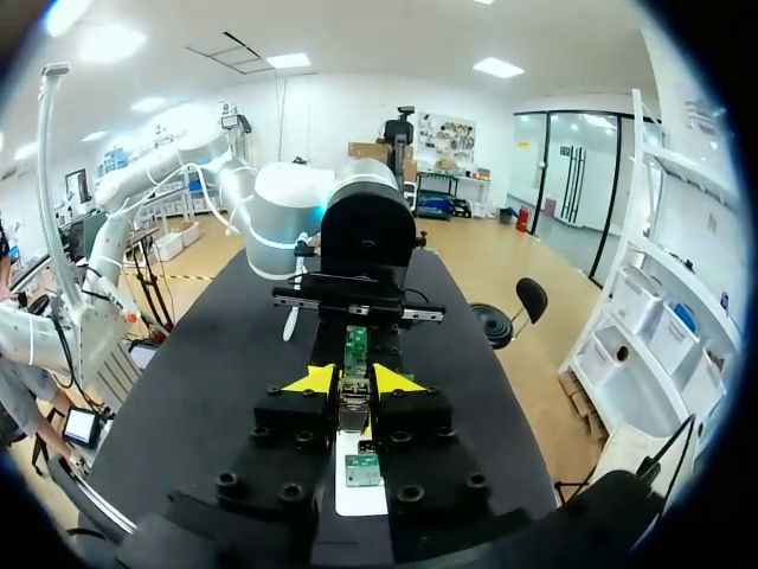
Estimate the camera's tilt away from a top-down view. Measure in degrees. 59°
